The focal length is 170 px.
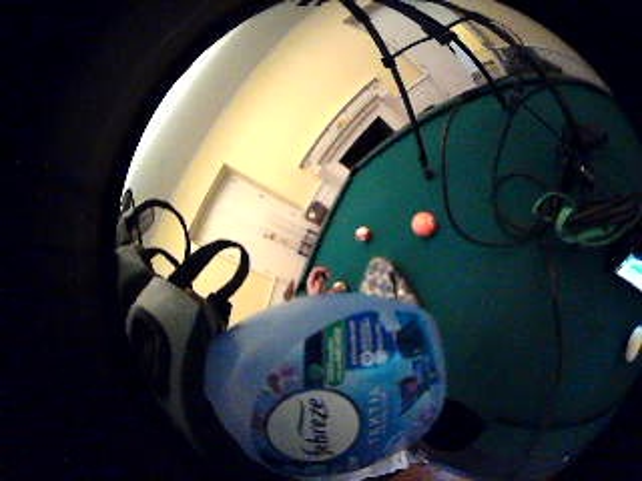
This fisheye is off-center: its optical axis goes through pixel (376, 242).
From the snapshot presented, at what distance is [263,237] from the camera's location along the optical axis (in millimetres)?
2325

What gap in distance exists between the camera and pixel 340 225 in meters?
1.02

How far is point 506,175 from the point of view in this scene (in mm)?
260

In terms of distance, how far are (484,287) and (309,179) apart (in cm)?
300.8

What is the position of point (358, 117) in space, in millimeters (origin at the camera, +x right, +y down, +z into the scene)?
(-328, -2220, 2329)

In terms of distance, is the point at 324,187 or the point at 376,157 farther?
the point at 324,187

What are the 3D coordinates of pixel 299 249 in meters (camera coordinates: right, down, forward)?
(-1.314, 0.116, 2.621)

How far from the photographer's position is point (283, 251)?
2.49 m

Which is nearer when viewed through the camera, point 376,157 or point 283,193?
point 376,157

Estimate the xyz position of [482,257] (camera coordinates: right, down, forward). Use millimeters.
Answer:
(192, 27, 257)

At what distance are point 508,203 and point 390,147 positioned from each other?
99.0 centimetres

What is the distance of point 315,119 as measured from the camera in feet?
7.07

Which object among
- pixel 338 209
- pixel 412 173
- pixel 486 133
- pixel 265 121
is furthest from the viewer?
pixel 265 121

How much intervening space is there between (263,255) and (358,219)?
232.5 centimetres

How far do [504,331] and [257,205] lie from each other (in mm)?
3138

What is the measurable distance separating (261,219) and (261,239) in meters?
0.34

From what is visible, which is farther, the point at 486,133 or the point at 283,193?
the point at 283,193

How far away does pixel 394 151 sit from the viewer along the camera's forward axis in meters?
0.91

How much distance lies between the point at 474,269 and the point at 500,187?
185mm

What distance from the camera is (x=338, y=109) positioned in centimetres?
218.1

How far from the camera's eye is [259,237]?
2.28 meters

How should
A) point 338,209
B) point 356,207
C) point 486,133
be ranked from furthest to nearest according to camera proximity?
point 338,209 > point 356,207 > point 486,133

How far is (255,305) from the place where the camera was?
1942 millimetres
